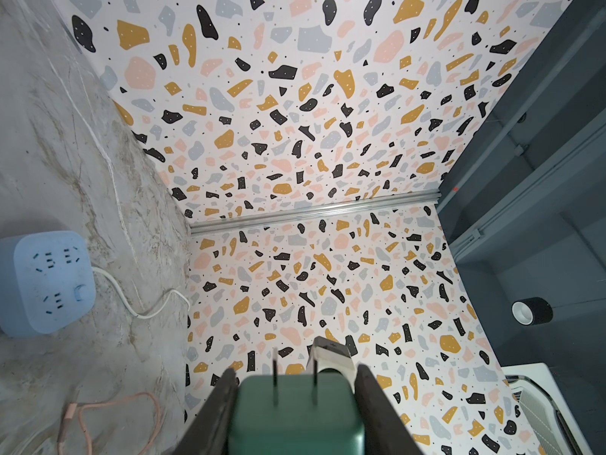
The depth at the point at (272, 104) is 595 millimeters.
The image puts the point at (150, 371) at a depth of 471 millimeters.
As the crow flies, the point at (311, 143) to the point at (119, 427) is 684 millimeters.
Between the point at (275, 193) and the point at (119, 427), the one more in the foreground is the point at (119, 427).
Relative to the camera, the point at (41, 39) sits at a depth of 324 millimeters.
